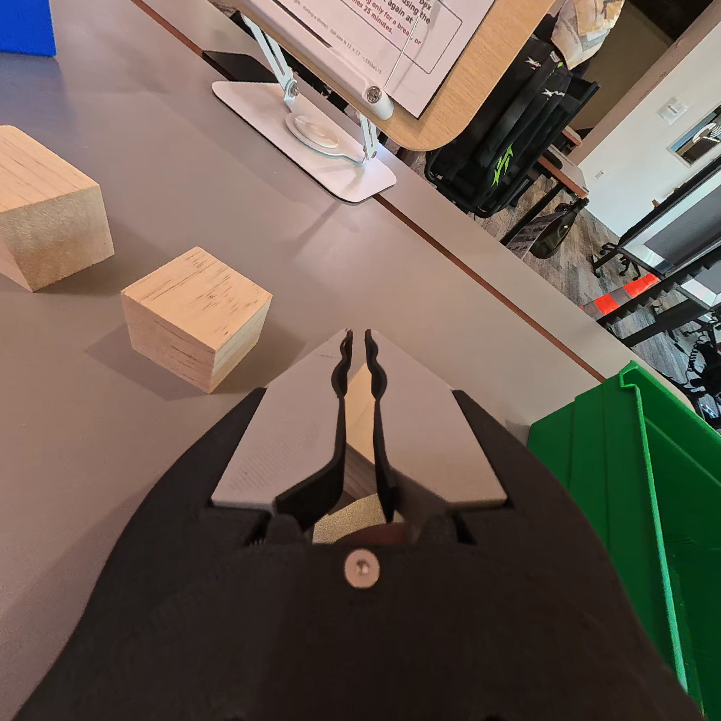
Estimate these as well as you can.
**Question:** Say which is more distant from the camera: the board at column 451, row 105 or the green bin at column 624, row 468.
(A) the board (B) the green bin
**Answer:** (A)

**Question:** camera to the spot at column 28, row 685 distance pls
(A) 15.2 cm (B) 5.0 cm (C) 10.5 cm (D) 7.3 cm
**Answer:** (C)

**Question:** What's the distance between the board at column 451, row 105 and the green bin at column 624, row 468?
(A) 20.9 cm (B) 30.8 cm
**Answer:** (B)

